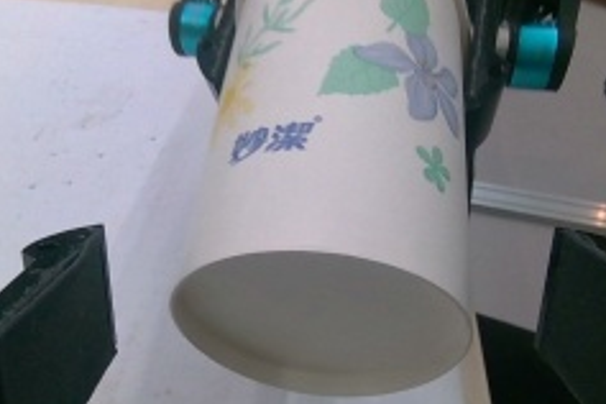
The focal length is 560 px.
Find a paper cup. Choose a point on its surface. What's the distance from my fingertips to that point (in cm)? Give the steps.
Where the fingertips would meet: pixel (323, 286), depth ≈ 11.4 cm
Paper cup: pixel (318, 300), depth ≈ 9.6 cm
Ahead = object depth − fingertip depth = 9.6 − 11.4 = -1.8 cm
Right of the fingertips ≈ -0.2 cm
Down from the fingertips ≈ 0.1 cm
Distance = √(ahead² + right² + down²) = √((-1.8)² + (-0.2)² + 0.1²) = 1.8 cm
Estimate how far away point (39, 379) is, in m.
0.08
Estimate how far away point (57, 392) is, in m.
0.08
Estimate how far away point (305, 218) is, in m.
0.09
